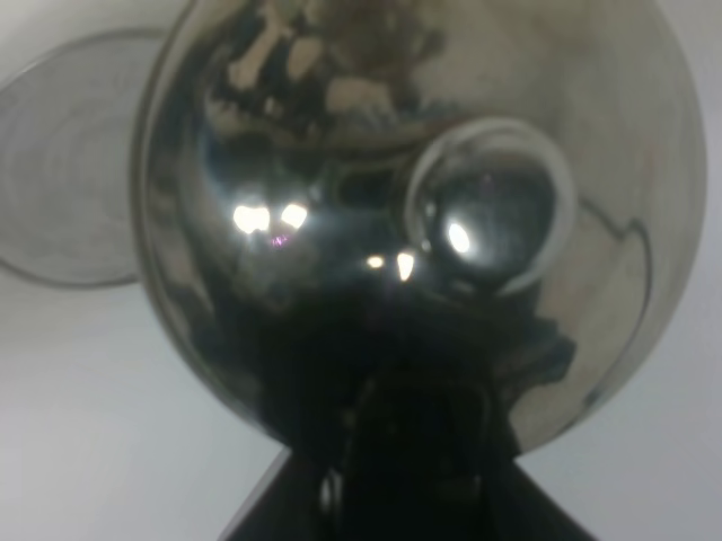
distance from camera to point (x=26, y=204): 20 centimeters.
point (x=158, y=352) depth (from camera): 28 centimeters.
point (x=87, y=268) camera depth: 23 centimeters.
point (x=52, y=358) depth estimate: 25 centimeters.
